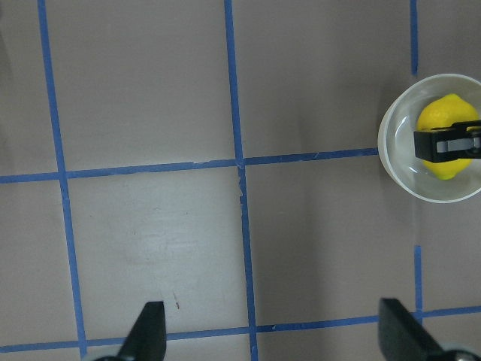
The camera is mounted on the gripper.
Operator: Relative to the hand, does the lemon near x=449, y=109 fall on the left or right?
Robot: right
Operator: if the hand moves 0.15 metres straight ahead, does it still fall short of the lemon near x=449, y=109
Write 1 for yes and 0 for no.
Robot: 1
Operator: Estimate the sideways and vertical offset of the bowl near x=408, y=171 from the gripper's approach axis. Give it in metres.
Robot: right: 0.212, then up: 0.039
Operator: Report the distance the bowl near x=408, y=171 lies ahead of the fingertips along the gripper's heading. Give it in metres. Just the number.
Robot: 0.315
